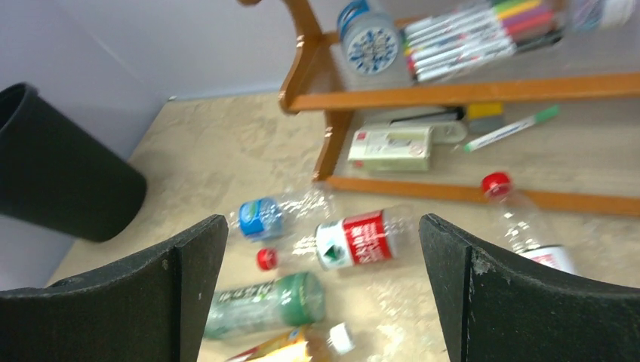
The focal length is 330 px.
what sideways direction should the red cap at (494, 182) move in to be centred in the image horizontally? Left
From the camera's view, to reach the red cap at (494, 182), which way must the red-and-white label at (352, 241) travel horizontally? Right
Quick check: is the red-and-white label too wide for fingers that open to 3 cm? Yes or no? Yes
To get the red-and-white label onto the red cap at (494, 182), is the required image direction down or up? Up
